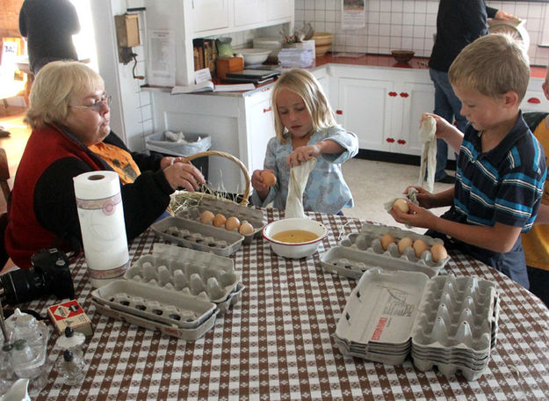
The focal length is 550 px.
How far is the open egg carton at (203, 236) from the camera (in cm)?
167.7
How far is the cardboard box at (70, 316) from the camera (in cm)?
126.7
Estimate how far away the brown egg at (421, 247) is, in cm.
150.5
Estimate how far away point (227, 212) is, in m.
1.814
